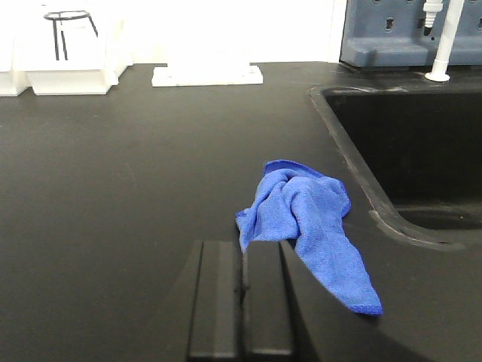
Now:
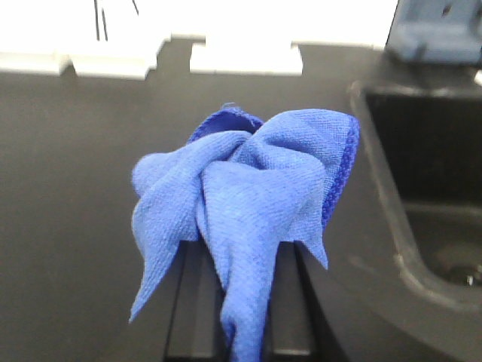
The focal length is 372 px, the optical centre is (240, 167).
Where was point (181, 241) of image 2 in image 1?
moved
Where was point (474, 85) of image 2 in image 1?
[426, 82]
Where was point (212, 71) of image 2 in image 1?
[174, 86]
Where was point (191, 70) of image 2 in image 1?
[154, 86]
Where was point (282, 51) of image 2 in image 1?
[241, 64]
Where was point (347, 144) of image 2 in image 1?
moved
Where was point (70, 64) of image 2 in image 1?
[28, 86]
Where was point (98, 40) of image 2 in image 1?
[57, 60]
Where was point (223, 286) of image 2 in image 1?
moved
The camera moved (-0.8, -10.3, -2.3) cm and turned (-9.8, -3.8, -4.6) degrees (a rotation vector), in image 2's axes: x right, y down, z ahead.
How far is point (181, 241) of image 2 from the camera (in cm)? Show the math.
Same point in image 1: it moved, so can't triangulate
Estimated depth: about 11.1 cm
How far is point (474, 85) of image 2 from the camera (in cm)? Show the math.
Same point in image 1: (426, 82)
Lens distortion: small
Corrected for the turn = (426, 82) rotated by (9.8, 3.8, 4.6) degrees = (479, 25)
Disparity in y = 25 - 85 = -60 px
Pixels from centre = 25 - 167 = -142 px
Depth = (focal length * move down - pixels from centre * move ahead) / disparity = (372 * (-10.3) - (-142) * (-2.3)) / (-60) = (-3831.6 - 326.6) / (-60) = -4158.2 / (-60) = 69.3 cm
